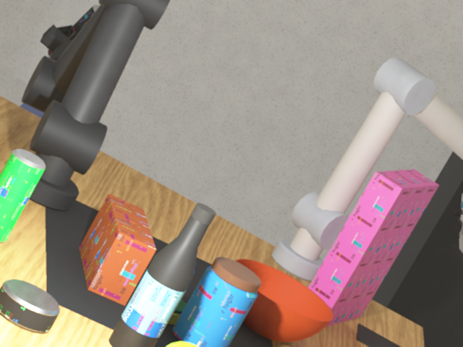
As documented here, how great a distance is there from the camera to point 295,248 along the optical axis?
326.0cm

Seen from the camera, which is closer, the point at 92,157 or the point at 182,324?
the point at 182,324

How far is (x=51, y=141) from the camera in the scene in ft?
9.348

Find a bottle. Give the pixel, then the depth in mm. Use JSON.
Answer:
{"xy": [163, 285], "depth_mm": 2432}

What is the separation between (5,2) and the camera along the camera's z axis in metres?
6.318

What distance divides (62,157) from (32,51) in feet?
11.463

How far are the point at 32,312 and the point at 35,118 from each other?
1021 mm

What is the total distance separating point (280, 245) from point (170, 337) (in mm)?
679

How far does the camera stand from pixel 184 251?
243.0 centimetres

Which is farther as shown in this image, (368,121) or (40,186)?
(368,121)

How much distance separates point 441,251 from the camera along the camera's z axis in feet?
16.552

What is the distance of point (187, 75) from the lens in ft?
20.254

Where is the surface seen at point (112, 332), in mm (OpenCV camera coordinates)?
(-164, 220, 2479)

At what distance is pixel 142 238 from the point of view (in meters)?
2.628

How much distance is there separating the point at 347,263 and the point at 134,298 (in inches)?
25.36

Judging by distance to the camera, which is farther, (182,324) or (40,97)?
(40,97)

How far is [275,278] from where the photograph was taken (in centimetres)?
294.5

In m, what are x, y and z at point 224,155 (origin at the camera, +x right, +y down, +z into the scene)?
(-0.024, -0.061, 6.170)
